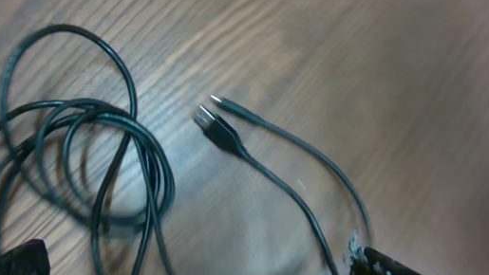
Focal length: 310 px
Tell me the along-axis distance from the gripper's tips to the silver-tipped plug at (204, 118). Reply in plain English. Counting only the direction the gripper points, the silver-tipped plug at (204, 118) is ahead of the jaw tips by 0.152 m.
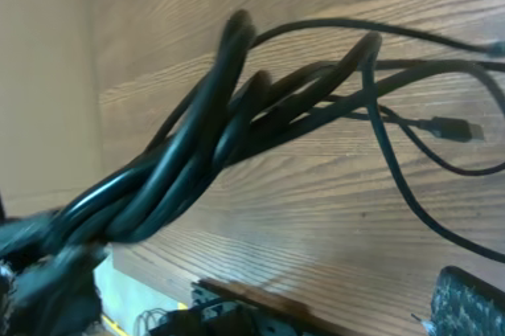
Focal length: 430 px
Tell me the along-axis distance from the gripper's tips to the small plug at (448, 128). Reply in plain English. Counting only the direction the gripper points, the small plug at (448, 128) is ahead of the jaw tips by 0.272 m.
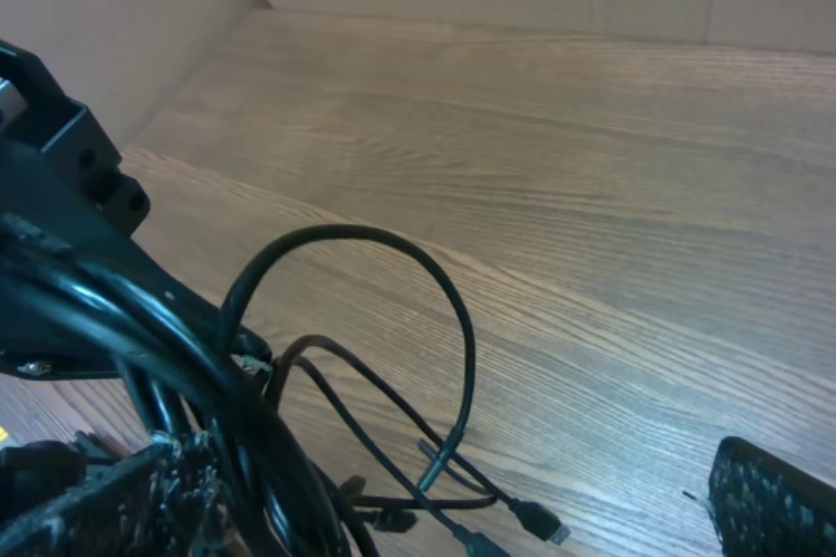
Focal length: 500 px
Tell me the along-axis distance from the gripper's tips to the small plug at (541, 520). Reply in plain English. Counting only the direction the gripper points, the small plug at (541, 520) is ahead of the jaw tips by 0.218 m.
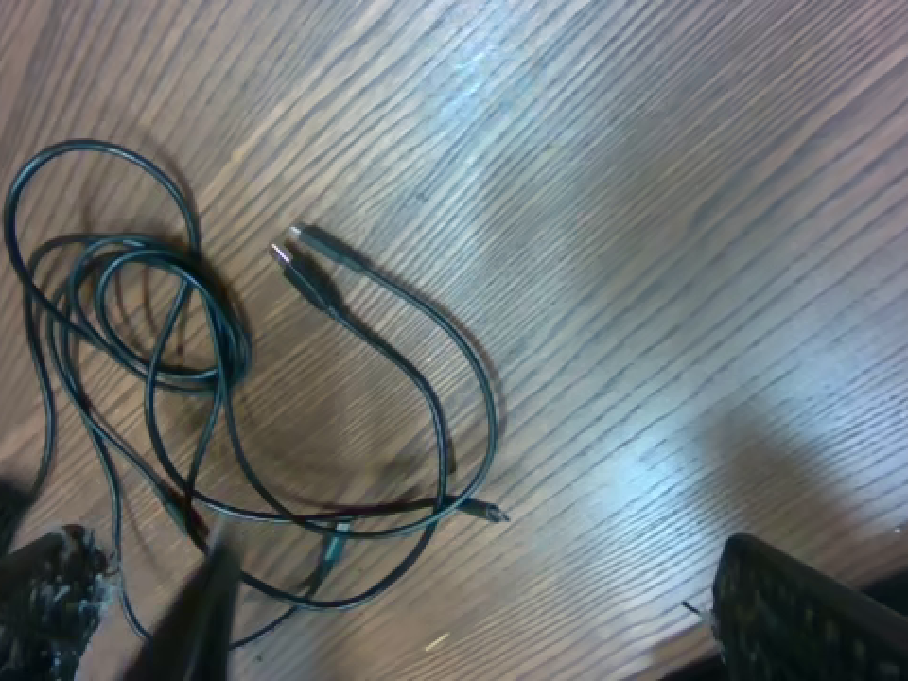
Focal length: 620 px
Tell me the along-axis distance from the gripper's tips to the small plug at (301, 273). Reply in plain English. Counting only the direction the gripper points, the small plug at (301, 273) is ahead of the jaw tips by 0.224 m.
